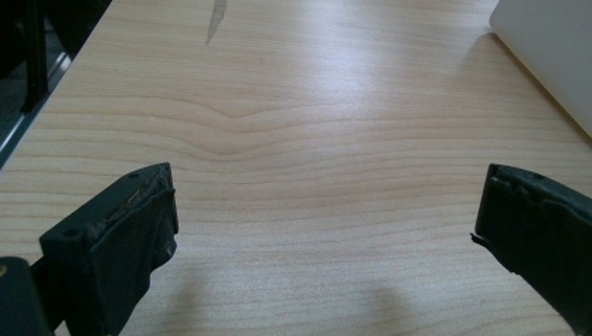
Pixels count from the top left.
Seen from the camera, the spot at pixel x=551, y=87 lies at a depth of 8 inches.
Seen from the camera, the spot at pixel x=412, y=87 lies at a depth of 8 inches.
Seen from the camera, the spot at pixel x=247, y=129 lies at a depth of 6 inches.
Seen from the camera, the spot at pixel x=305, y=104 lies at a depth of 7 inches.
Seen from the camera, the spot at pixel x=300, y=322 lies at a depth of 4 inches.
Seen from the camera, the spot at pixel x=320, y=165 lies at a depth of 6 inches.
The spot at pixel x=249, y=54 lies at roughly 8 inches from the camera.
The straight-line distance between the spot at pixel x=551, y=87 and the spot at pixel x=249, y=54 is 8 inches.
